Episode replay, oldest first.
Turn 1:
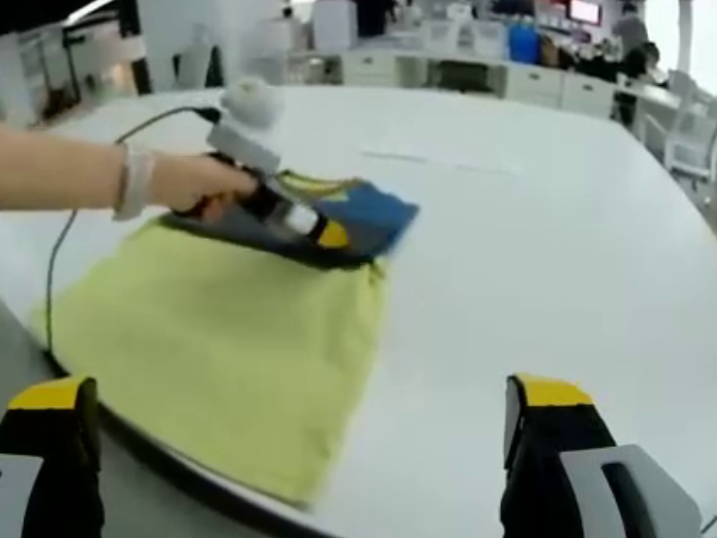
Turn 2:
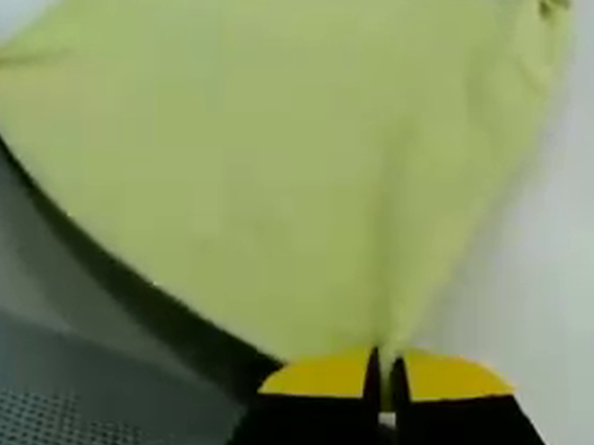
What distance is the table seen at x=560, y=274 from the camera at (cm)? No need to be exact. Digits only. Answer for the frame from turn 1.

37

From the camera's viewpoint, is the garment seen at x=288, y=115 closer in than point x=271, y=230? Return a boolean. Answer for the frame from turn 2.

False

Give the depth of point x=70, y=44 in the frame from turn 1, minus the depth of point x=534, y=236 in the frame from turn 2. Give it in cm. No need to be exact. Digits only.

348

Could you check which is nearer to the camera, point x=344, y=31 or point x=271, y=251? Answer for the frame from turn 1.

point x=271, y=251

